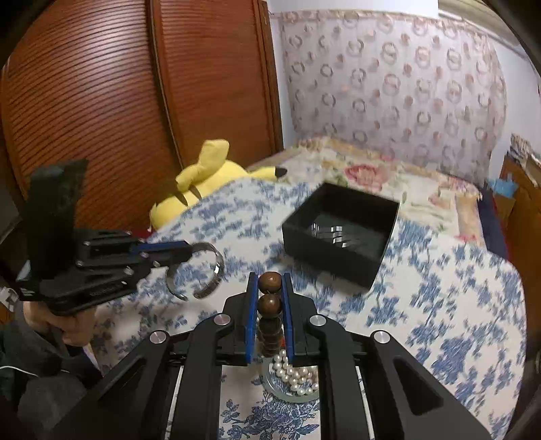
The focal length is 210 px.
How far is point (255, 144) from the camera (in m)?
1.227
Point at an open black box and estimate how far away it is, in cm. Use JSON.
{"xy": [371, 267], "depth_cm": 20.1}
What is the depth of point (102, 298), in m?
0.106
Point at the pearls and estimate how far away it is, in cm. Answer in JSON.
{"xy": [297, 374], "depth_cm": 15.7}
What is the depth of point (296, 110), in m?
2.037
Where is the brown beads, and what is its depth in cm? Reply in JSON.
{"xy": [269, 283], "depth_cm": 11.3}
